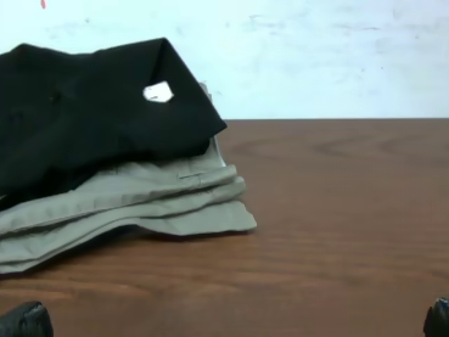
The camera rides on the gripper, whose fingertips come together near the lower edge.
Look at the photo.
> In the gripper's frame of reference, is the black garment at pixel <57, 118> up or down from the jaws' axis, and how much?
Down: 2.7 cm.
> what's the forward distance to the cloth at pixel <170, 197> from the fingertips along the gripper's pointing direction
24.2 cm.
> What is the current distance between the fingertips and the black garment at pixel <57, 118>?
29.7 cm.
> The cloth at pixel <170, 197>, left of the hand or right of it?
Left.
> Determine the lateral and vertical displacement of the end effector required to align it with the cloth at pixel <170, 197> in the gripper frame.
Left: 6.2 cm, down: 9.8 cm.
